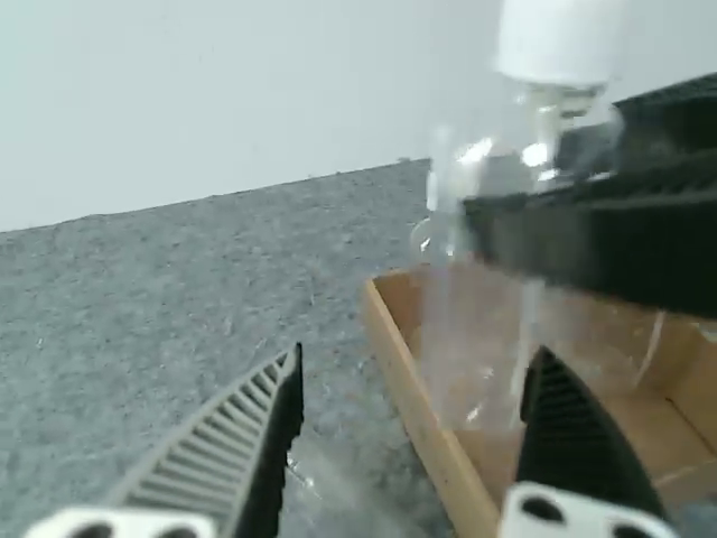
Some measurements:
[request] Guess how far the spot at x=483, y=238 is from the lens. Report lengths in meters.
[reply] 0.097 meters
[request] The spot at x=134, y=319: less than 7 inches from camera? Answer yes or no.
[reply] no
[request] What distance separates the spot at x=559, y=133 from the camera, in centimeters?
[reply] 10.4 centimeters
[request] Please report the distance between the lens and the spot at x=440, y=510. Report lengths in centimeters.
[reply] 22.6 centimeters
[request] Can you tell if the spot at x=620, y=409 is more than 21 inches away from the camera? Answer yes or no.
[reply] no
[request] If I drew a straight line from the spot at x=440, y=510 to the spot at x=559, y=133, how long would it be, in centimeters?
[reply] 18.1 centimeters
